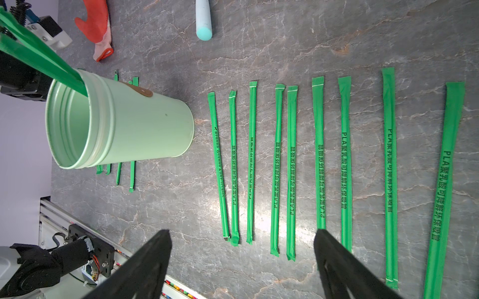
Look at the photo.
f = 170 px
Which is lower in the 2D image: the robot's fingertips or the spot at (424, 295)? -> the spot at (424, 295)
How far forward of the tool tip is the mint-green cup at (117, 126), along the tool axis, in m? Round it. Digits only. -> 0.11
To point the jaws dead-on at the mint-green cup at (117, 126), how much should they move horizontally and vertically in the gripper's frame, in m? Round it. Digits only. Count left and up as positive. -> [0.14, 0.02]
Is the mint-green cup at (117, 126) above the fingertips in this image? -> yes
